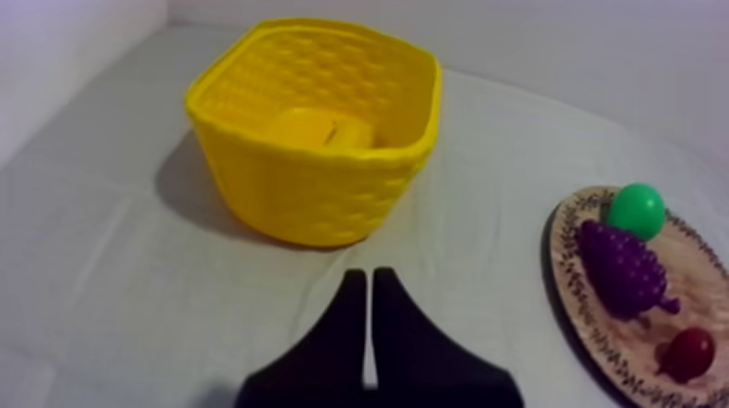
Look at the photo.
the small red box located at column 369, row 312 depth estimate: not in this picture
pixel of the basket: column 313, row 190
